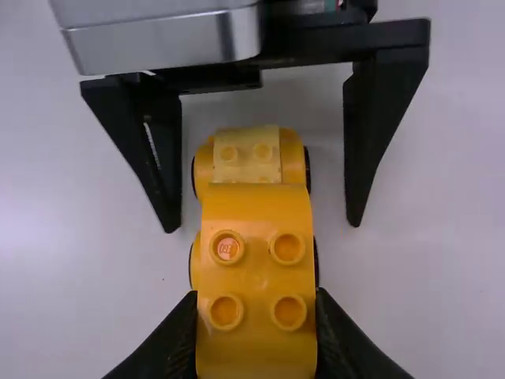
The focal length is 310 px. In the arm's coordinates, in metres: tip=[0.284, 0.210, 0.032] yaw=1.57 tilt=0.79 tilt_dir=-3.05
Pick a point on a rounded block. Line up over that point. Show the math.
Rounded block: pixel (256, 268)
Where the gripper would land: (255, 306)
Gap right in the picture ≈ 0.002 m
Gap up in the picture ≈ 0.010 m
Picture right, in the arm's axes = (cos(yaw), sin(yaw)) = (cos(1.57), sin(1.57)) = (0.001, 1.000)
Picture up, in the arm's axes = (-sin(yaw), cos(yaw)) = (-1.000, 0.001)
Move = gap right × picture right + gap up × picture up = 0.002 × (0.001, 1.000) + 0.010 × (-1.000, 0.001) = (-0.010, 0.002) m
Target = tip + move = (0.284, 0.210) + (-0.010, 0.002) = (0.274, 0.212) m
Length of the move = √((-0.010)² + 0.002²) = 0.010 m
Lined up before the move (within 0.02 m)? 0.010 < 0.02, so yes
